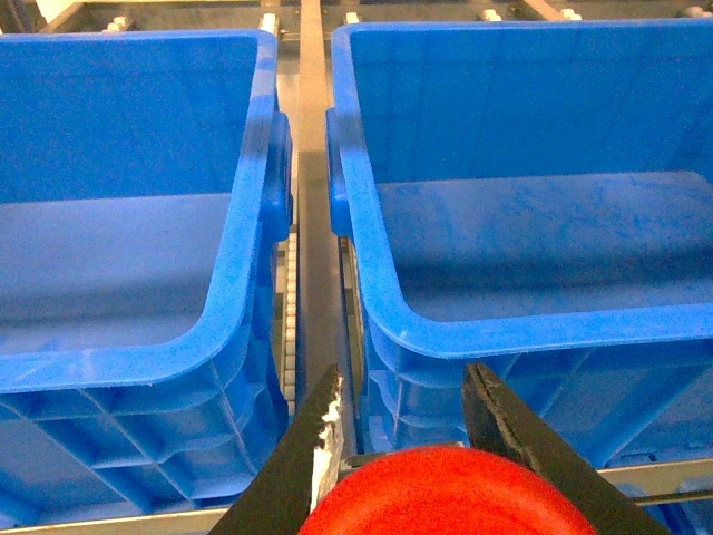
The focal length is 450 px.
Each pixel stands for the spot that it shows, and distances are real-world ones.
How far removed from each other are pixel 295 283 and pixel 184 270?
10.7cm

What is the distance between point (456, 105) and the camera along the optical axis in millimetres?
410

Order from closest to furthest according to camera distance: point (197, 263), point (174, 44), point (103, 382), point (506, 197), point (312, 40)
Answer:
point (103, 382) → point (174, 44) → point (197, 263) → point (506, 197) → point (312, 40)

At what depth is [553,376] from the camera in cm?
17.3

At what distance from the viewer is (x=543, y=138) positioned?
449mm

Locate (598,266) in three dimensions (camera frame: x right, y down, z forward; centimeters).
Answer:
(21.0, -1.3, 40.8)

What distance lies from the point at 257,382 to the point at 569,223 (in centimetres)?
35.4

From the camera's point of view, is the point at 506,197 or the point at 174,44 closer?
the point at 174,44

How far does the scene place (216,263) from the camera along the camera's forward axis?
176 millimetres

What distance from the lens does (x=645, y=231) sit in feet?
1.440

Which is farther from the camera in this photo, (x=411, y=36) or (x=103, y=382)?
(x=411, y=36)

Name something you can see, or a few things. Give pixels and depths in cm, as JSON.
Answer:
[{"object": "red button", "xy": [446, 495], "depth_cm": 6.0}]

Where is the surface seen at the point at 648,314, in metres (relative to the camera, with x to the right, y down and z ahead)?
(0.100, 0.012, 0.160)

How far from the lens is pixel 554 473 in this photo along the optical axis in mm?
67

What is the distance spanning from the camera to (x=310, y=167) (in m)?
0.472

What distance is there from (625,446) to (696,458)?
0.051 metres

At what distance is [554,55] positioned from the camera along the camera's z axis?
385mm

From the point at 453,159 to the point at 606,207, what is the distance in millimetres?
164
